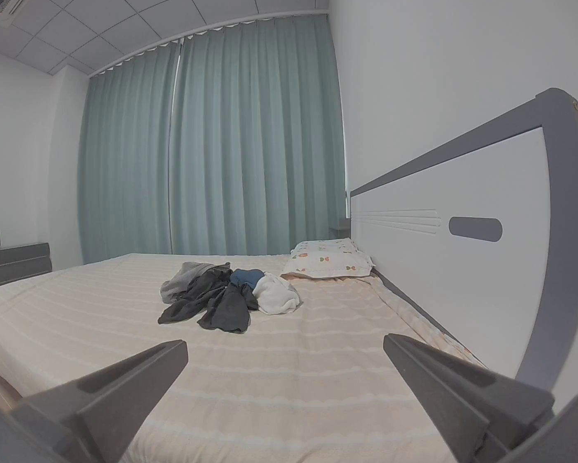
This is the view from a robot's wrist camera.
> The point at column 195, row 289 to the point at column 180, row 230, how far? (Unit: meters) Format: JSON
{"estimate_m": 1.505}
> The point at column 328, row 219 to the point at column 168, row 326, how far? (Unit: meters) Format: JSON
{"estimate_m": 1.639}
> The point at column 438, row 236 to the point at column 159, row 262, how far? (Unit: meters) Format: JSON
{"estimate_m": 1.595}
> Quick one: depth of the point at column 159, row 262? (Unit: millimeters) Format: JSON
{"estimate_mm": 1373}
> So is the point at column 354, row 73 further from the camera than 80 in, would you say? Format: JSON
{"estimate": false}
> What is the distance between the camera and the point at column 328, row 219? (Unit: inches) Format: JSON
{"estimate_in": 77.0}
